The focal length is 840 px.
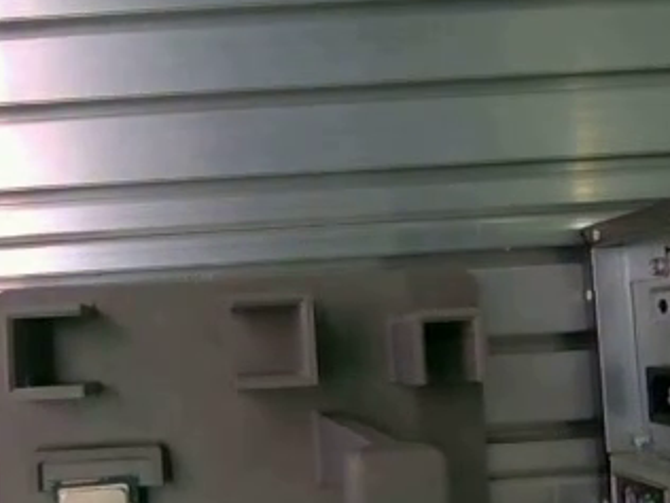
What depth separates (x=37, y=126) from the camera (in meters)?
0.375

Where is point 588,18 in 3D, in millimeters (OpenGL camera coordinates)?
(116, 108, -418)

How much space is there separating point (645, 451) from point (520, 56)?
185mm

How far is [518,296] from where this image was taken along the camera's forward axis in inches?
15.71

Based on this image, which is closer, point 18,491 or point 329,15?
point 18,491

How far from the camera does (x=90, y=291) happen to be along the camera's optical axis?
14.39 inches

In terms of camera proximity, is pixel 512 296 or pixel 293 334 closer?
pixel 293 334

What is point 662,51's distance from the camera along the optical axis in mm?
422

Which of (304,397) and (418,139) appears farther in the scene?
(418,139)

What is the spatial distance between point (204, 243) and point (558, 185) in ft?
0.542

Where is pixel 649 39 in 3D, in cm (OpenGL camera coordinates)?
(14.4, 9.8, -42.1)

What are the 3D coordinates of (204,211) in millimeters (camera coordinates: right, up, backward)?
(-60, 18, -383)

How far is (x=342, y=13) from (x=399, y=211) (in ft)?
0.315

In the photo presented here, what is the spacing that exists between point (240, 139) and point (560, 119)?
148 millimetres

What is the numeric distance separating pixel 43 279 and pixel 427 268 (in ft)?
0.577

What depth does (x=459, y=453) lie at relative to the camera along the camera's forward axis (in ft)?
1.251

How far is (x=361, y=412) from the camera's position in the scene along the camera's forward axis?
37.6cm

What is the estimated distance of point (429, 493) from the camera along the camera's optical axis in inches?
9.30

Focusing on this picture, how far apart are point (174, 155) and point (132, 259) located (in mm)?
52

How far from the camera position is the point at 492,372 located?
393 mm

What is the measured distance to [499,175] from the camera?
40.4 centimetres
